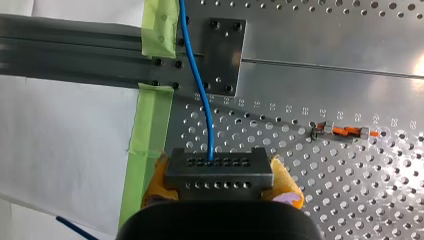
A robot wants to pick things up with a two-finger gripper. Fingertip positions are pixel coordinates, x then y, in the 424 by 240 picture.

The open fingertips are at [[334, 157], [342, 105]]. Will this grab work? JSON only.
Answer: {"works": true}

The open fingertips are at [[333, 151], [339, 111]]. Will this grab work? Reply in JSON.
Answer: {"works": true}

